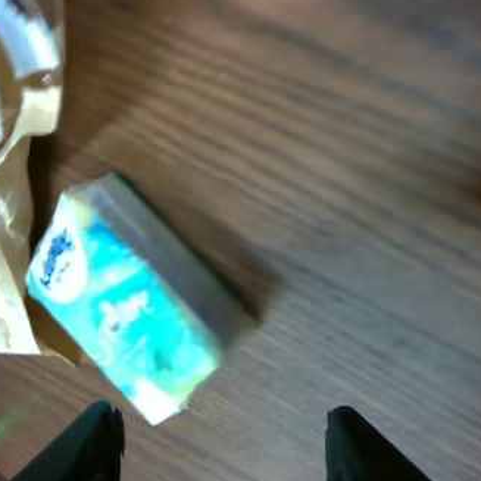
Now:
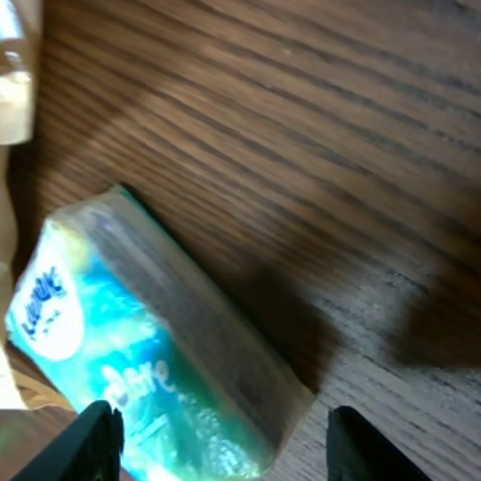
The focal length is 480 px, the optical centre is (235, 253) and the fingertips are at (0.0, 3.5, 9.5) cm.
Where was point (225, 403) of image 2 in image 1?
[189, 316]
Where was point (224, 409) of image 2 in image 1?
[188, 320]
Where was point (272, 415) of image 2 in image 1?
[224, 328]
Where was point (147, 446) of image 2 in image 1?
[134, 362]
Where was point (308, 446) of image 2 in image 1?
[253, 367]
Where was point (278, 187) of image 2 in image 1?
[225, 168]
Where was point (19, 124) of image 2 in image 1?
[51, 121]
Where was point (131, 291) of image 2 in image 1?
[122, 240]
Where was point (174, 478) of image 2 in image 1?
[153, 385]
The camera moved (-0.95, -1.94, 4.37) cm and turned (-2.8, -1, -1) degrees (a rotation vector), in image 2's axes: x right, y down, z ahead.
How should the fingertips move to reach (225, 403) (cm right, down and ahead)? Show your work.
Match in image 1: (189, 316)
Lens distortion: small
Corrected for the turn = (189, 316) rotated by (2.8, 1, 1) degrees = (197, 291)
Disparity in y = 291 − 403 = -112 px
Pixels from centre = 291 − 253 = 38 px
Depth = (focal length × move down − pixels from centre × move ahead) ÷ disparity = (480 × (-1.94) − 38 × 4.37) ÷ (-112) = (-931.2 − 166.06) ÷ (-112) = -1097.26 ÷ (-112) = 9.8 cm
Right of the camera = (x − centre x) × depth ÷ focal length = (225 − 235) × 9.8 ÷ 480 = -0.2 cm
Down from the camera = (y − centre y) × depth ÷ focal length = (403 − 253) × 9.8 ÷ 480 = 3.1 cm
From the fingertips = (right, down, depth) − fingertips = (-0.2, 3.1, 9.8) − (0.0, 3.5, 9.5) = (-0.2, -0.4, 0.3) cm
Would the fingertips close on that exact spot? yes
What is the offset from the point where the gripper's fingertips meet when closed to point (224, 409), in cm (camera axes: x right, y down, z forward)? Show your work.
Match in image 1: (188, 320)
Lens distortion: small
Corrected for the turn = (188, 320) rotated by (2.8, 1, 1) degrees = (196, 295)
Disparity in y = 295 − 409 = -114 px
Pixels from centre = 295 − 253 = 42 px
Depth = (focal length × move down − pixels from centre × move ahead) ÷ disparity = (480 × (-1.94) − 42 × 4.37) ÷ (-114) = (-931.2 − 183.54) ÷ (-114) = -1114.74 ÷ (-114) = 9.8 cm
Right of the camera = (x − centre x) × depth ÷ focal length = (224 − 235) × 9.8 ÷ 480 = -0.2 cm
Down from the camera = (y − centre y) × depth ÷ focal length = (409 − 253) × 9.8 ÷ 480 = 3.2 cm
From the fingertips = (right, down, depth) − fingertips = (-0.2, 3.2, 9.8) − (0.0, 3.5, 9.5) = (-0.2, -0.3, 0.3) cm
Would the fingertips close on that exact spot? yes
